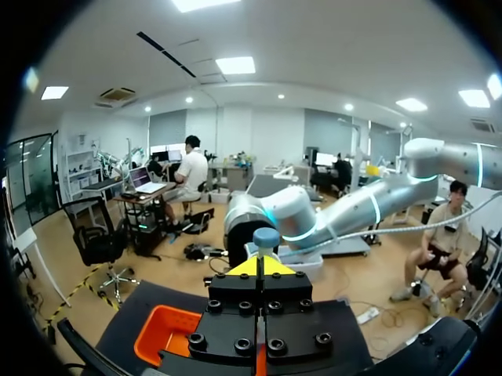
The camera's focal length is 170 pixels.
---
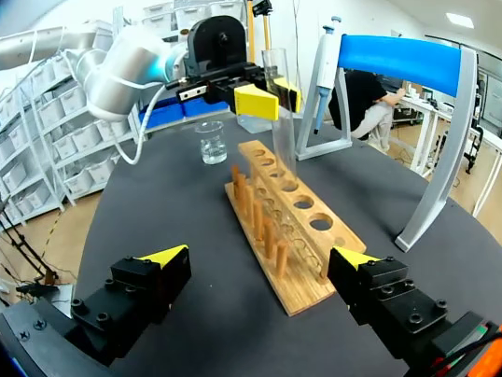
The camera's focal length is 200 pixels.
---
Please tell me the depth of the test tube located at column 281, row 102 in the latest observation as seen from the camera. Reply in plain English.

The camera sees the test tube located at column 281, row 102 in the latest observation at a depth of 0.15 m.

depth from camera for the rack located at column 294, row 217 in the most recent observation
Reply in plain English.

The range from the camera to the rack located at column 294, row 217 in the most recent observation is 0.17 m.

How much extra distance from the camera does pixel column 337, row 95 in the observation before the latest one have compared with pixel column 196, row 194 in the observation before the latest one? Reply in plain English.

The front-to-back separation from pixel column 196, row 194 in the observation before the latest one back to pixel column 337, row 95 in the observation before the latest one is 0.73 m.

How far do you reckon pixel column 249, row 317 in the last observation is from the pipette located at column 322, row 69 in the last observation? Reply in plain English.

The direct distance between pixel column 249, row 317 in the last observation and the pipette located at column 322, row 69 in the last observation works out to 0.37 m.

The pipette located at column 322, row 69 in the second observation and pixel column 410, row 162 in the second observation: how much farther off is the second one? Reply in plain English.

Measured from the camera, pixel column 410, row 162 in the second observation sits behind the pipette located at column 322, row 69 in the second observation by 1.42 m.

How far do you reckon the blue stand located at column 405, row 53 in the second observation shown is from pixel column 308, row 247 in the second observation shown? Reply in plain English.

As the crow flies, the blue stand located at column 405, row 53 in the second observation shown to pixel column 308, row 247 in the second observation shown is 0.29 m.

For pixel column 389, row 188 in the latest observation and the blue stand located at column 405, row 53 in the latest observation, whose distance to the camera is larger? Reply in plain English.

Of pixel column 389, row 188 in the latest observation and the blue stand located at column 405, row 53 in the latest observation, the more distant from the viewpoint is pixel column 389, row 188 in the latest observation.

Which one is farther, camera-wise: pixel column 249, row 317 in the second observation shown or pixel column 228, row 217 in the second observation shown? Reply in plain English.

Of pixel column 249, row 317 in the second observation shown and pixel column 228, row 217 in the second observation shown, the more distant from the viewpoint is pixel column 228, row 217 in the second observation shown.

